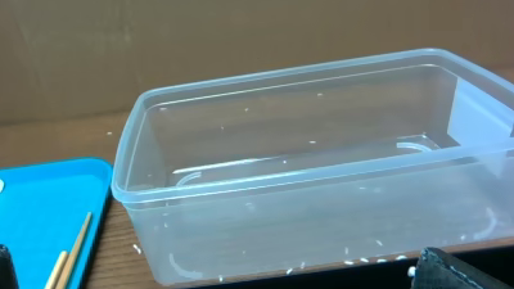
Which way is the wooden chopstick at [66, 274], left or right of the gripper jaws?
left
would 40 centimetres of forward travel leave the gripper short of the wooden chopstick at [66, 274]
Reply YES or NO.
NO.
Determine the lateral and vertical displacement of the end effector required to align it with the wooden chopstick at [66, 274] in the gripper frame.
Left by 12.2 centimetres, down by 19.1 centimetres.
